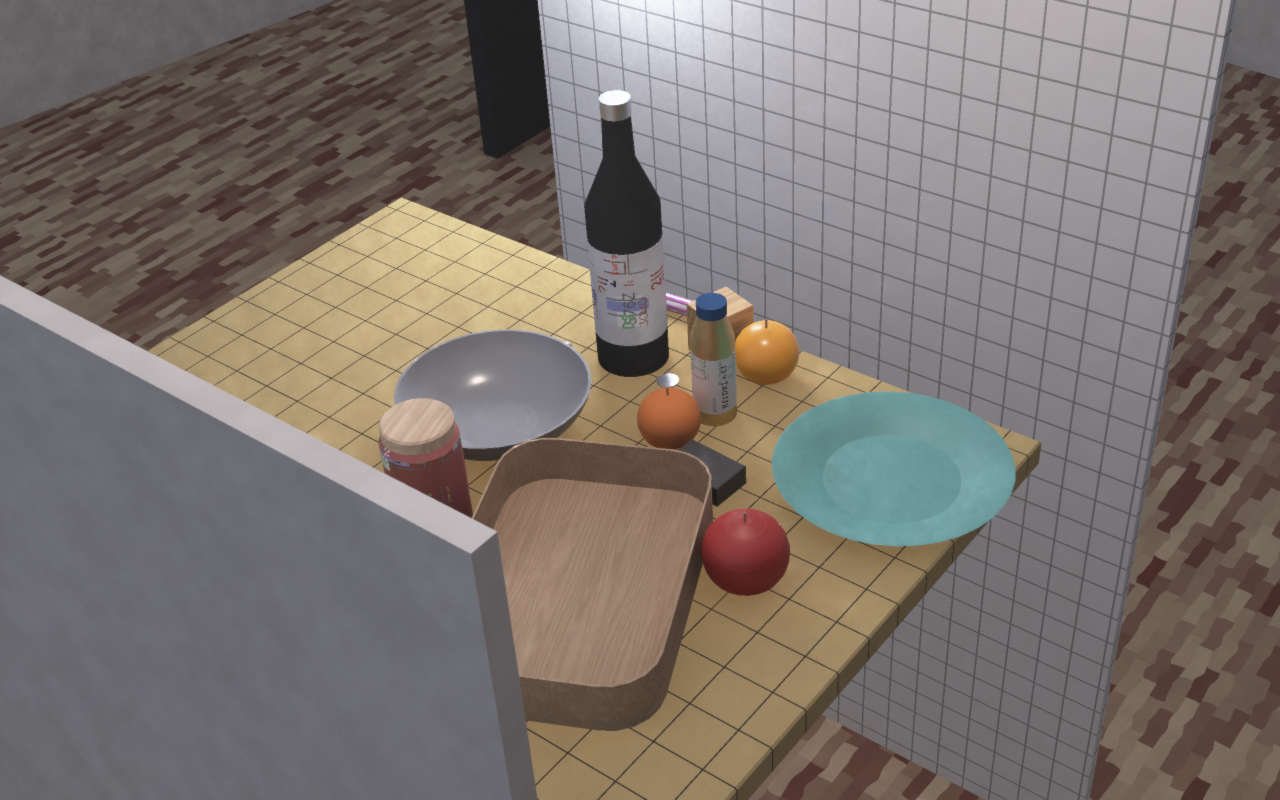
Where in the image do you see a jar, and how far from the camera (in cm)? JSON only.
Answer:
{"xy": [426, 451], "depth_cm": 135.9}

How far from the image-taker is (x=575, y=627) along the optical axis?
4.383 feet

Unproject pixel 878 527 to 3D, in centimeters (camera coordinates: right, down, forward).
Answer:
(21.6, 11.5, 140.7)

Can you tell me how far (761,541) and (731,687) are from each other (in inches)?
4.98

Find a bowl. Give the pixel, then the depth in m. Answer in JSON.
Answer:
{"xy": [501, 387], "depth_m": 1.611}

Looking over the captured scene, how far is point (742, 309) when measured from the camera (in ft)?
5.268

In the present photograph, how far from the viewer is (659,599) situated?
1.357 metres

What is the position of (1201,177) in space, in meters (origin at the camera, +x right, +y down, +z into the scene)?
(0.575, -0.228, 1.594)

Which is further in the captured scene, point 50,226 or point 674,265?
point 50,226

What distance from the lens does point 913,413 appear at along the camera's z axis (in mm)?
1527

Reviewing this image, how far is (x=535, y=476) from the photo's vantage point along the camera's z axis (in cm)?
149.0

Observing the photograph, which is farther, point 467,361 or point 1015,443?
point 467,361

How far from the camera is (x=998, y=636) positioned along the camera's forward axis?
2.125 m

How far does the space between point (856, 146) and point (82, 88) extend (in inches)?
127.26

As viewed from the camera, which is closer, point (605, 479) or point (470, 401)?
point (605, 479)

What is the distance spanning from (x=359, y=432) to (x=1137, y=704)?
4.778ft

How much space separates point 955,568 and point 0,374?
4.525ft

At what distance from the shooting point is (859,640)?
1.309 meters

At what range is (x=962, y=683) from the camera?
2.223 m
